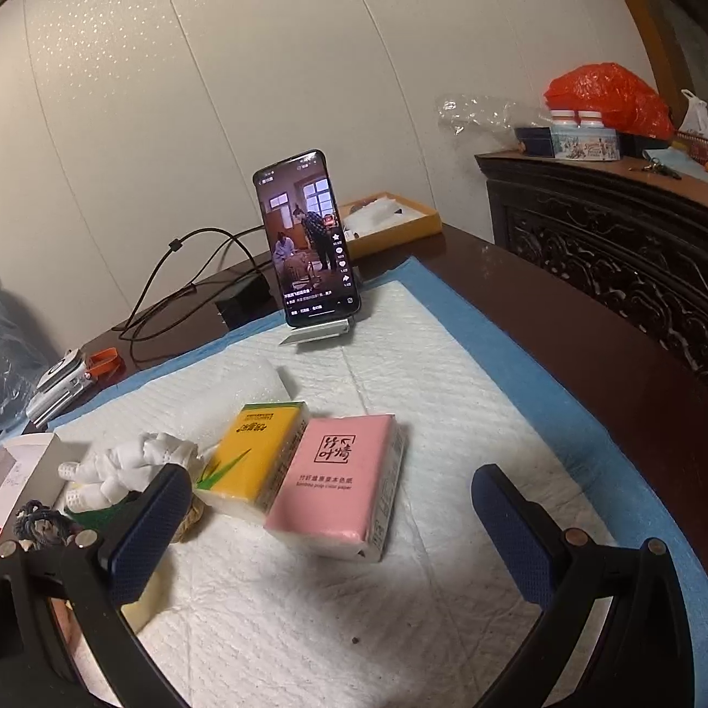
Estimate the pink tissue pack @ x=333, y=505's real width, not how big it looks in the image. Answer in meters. 0.053m, roughly.
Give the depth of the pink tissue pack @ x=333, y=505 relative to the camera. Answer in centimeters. Roughly 13.7cm.
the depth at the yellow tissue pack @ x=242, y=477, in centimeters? Somewhere near 16.5cm.
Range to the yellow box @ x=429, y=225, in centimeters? Around 42.4cm.
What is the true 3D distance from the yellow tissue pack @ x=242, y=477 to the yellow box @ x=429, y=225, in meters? Roughly 0.409m.
